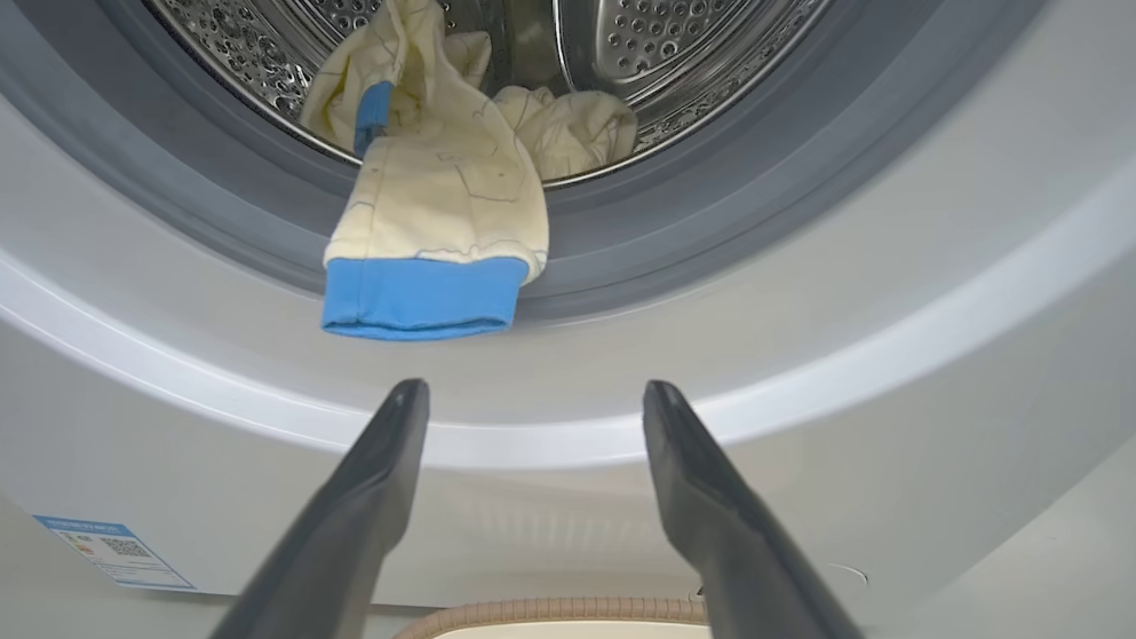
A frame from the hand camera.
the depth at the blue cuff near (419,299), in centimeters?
Approximately 19.4 cm

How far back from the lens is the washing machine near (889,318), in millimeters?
Approximately 222 mm

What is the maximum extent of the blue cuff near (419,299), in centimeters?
Approximately 6.6 cm

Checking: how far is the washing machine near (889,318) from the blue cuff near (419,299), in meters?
Approximately 0.183 m

